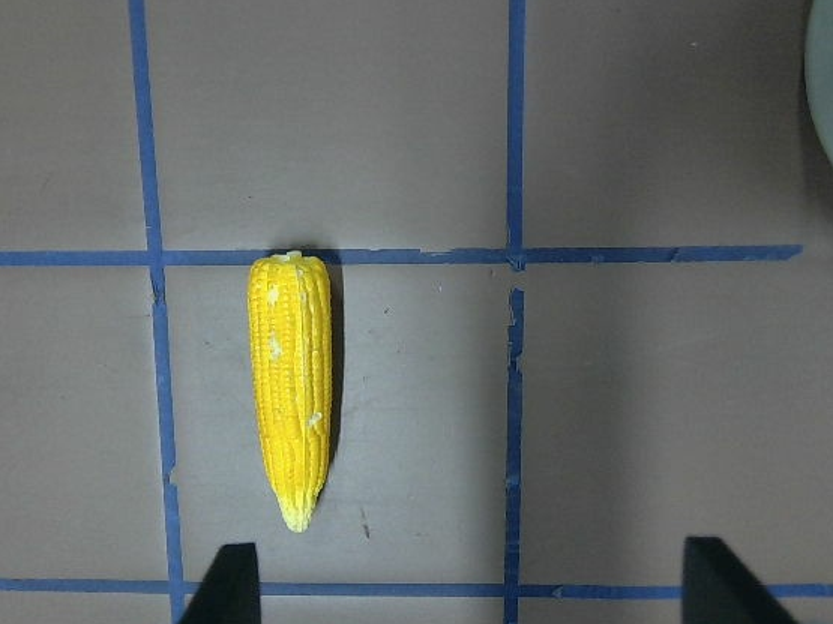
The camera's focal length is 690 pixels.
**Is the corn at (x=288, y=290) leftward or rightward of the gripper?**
left

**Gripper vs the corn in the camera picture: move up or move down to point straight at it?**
up

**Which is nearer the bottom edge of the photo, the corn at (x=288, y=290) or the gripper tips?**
the gripper tips

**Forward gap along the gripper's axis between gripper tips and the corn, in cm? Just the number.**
26.3

